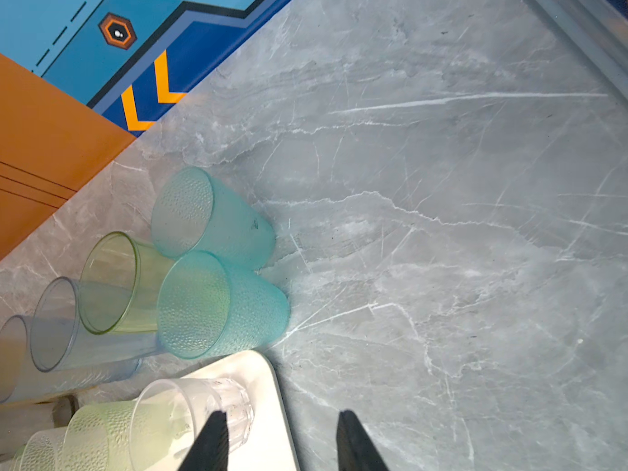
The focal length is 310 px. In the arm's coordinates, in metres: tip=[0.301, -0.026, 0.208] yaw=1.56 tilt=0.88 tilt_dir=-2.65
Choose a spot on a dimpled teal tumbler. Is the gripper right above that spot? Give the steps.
Dimpled teal tumbler: at (223, 311)
Where the gripper would land: (399, 374)
Gap right in the picture: about -0.098 m
Gap up in the picture: about 0.045 m
Picture right, in the arm's axes = (cos(yaw), sin(yaw)) = (cos(1.56), sin(1.56)) = (0.011, 1.000)
Picture up, in the arm's axes = (-sin(yaw), cos(yaw)) = (-1.000, 0.011)
Move = gap right * picture right + gap up * picture up = -0.098 * (0.011, 1.000) + 0.045 * (-1.000, 0.011) = (-0.046, -0.098) m
Target = tip + move = (0.301, -0.026) + (-0.046, -0.098) = (0.255, -0.124) m
Length of the move = sqrt((-0.046)^2 + (-0.098)^2) = 0.108 m
Lined up (within 0.02 m)? 0.108 >= 0.02, so no
